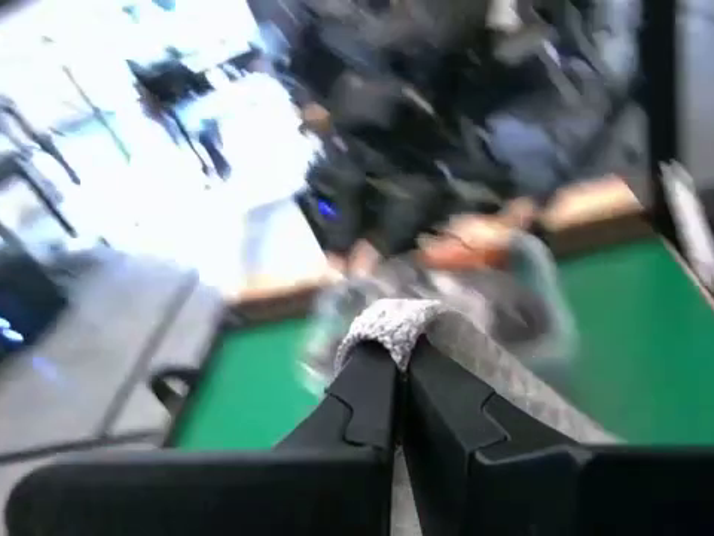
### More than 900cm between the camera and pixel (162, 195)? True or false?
False.

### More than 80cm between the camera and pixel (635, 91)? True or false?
False.

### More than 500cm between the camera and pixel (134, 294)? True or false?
False.

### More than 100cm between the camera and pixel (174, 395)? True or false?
False.

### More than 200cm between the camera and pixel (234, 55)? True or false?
True.

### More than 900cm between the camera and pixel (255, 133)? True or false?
False.

